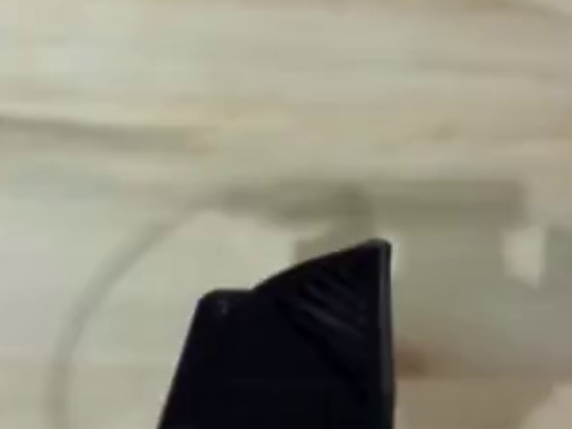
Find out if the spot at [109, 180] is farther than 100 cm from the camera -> No
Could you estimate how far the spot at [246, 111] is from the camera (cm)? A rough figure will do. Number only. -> 41
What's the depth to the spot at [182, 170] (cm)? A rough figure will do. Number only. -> 41
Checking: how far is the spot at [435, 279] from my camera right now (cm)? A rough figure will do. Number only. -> 40
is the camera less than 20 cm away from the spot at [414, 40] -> No
